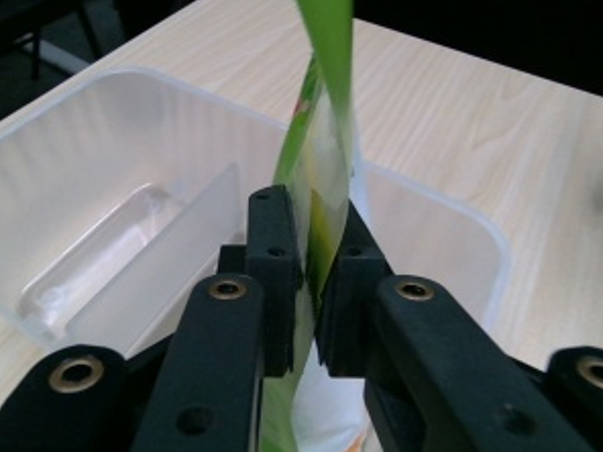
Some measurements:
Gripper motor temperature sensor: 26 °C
Q: Any idea how far the point at pixel [78, 184] is from the surface at [51, 210]?
A: Around 0.023 metres.
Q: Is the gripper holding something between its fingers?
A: Yes, it is.
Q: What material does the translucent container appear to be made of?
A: Plastic
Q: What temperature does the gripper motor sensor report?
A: The gripper motor sensor reports a temperature of 26 °C.
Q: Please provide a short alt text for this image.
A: A black robotic gripper grasps a green and white packet above a translucent divided container on a table.
